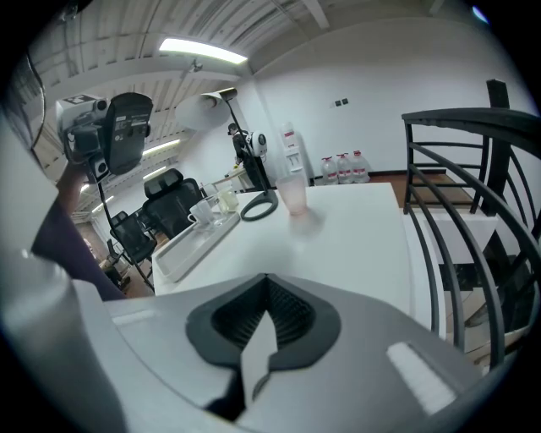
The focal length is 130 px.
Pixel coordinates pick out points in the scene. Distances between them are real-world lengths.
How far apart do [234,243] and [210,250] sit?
0.078 m

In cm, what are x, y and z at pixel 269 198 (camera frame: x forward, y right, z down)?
(50.5, -0.7, -6.4)

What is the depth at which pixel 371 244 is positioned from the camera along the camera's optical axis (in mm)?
186

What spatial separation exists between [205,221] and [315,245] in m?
0.422

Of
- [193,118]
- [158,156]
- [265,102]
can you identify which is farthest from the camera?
[158,156]

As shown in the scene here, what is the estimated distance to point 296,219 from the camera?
1.118ft

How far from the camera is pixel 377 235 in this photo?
19.5 centimetres

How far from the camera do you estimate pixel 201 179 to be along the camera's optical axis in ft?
15.413

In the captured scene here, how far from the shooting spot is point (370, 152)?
1.768 metres

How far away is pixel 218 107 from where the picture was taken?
0.300 m

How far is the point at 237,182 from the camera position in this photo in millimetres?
3395

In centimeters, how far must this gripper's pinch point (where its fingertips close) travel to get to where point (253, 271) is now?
14.3

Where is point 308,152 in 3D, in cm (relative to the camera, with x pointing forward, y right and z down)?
(234.8, 75.7, -123.1)

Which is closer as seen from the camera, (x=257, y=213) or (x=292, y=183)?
(x=292, y=183)

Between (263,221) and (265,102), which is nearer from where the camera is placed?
(263,221)

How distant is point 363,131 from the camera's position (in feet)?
5.427

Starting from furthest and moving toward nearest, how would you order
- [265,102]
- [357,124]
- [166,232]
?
[265,102] → [357,124] → [166,232]

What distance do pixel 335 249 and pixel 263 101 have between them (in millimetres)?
3216

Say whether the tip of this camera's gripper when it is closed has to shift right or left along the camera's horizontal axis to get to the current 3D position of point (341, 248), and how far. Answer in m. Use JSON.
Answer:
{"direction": "right", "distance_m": 0.135}

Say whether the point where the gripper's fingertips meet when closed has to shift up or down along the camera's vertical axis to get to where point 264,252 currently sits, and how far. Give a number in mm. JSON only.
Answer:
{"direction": "down", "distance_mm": 31}

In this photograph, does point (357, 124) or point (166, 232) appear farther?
point (357, 124)

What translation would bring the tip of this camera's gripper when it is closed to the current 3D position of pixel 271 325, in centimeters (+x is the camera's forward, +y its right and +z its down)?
(3.4, 0.8, 9.7)

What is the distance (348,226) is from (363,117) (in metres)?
2.493

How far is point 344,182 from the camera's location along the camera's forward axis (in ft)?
6.881

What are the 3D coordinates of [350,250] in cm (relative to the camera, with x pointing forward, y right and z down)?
(19.7, 13.8, 6.3)

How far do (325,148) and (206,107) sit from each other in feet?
7.956

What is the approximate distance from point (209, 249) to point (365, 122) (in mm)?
2688
